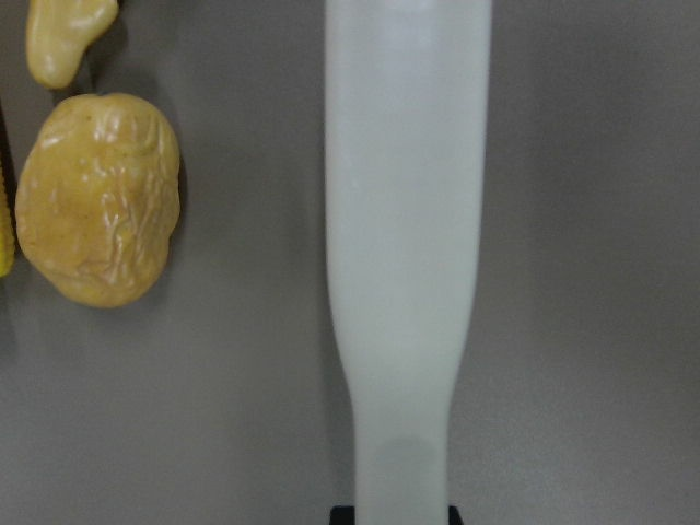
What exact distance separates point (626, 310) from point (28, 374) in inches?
12.24

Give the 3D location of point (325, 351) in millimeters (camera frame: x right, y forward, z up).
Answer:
(-13, 255, -46)

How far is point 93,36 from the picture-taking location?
22.0 cm

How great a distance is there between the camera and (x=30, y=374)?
0.278 meters

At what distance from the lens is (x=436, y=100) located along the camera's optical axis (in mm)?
107

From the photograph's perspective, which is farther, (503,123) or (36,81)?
(36,81)

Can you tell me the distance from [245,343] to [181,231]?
65 mm

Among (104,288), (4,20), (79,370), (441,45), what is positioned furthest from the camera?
(79,370)

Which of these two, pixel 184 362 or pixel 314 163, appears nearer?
pixel 314 163

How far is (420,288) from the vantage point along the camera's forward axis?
11.4 centimetres

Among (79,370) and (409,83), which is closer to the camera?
(409,83)

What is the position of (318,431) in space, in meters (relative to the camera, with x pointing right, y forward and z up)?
(-0.017, 0.265, -0.090)

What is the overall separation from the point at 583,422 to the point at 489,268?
0.092 metres

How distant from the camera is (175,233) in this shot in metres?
0.251

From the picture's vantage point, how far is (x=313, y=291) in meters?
0.249

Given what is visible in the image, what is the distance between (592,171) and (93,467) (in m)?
0.304

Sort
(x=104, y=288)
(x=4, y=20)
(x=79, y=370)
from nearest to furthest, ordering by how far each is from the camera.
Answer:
(x=104, y=288) < (x=4, y=20) < (x=79, y=370)

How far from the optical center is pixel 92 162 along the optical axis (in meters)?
0.196

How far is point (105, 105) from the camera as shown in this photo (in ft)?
0.655

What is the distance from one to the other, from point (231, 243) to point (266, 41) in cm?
9.5

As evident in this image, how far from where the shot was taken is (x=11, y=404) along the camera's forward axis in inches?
11.16

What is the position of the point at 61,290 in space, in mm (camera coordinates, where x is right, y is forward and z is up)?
(-125, 219, -13)

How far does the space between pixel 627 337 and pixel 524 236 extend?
0.069m
